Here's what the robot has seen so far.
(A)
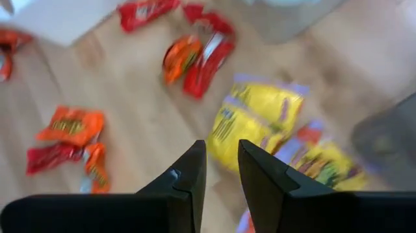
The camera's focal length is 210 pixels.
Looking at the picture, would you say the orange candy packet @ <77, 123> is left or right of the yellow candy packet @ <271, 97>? left
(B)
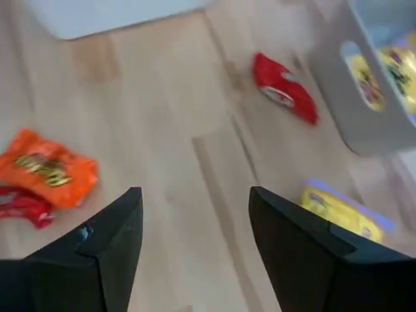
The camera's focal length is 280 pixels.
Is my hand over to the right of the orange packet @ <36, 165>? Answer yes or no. Yes.
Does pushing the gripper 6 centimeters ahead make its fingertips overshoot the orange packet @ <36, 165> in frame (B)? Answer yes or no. No.
